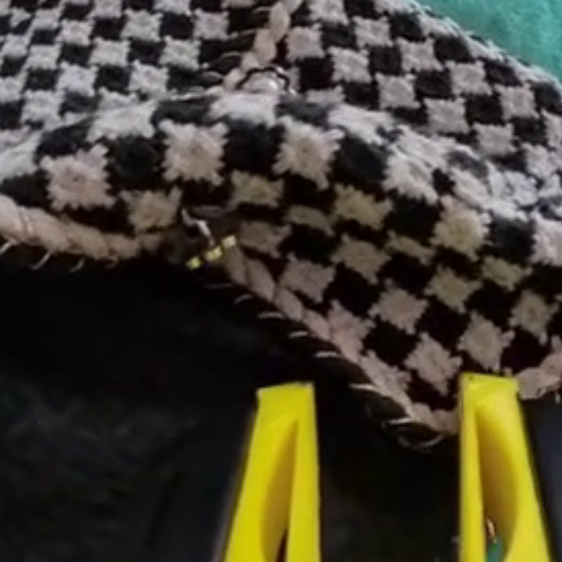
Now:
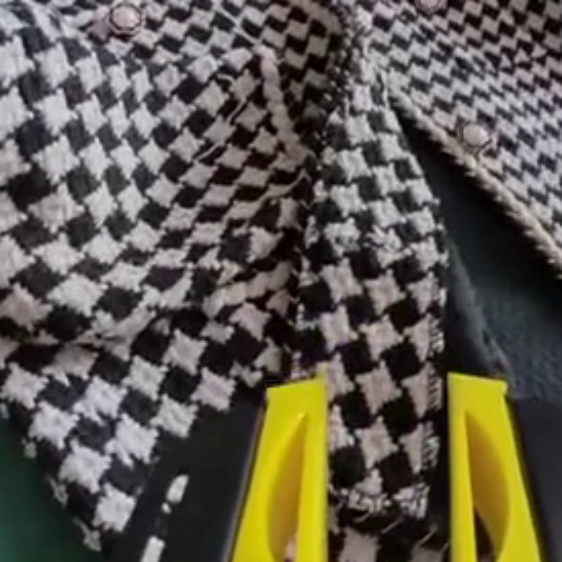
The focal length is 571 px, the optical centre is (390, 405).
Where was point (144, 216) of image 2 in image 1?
out of view
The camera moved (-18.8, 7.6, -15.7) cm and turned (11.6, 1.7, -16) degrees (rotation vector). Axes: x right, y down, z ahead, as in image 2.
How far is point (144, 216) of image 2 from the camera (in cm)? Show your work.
Same point in image 1: out of view, so can't triangulate
Depth: about 22.4 cm
